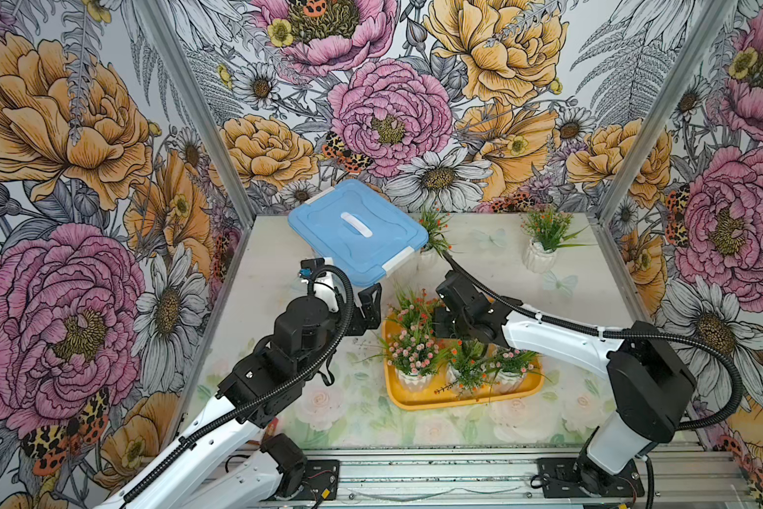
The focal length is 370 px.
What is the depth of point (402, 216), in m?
0.988
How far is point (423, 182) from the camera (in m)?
1.191
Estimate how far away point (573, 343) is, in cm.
52.3
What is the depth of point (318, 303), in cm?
52.3
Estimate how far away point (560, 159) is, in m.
1.125
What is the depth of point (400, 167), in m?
1.156
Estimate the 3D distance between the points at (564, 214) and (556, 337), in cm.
55.6
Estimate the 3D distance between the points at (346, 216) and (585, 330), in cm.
66.4
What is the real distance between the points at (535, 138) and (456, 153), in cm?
22.9
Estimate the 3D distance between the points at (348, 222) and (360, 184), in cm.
15.4
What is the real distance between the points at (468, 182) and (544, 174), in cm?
23.3
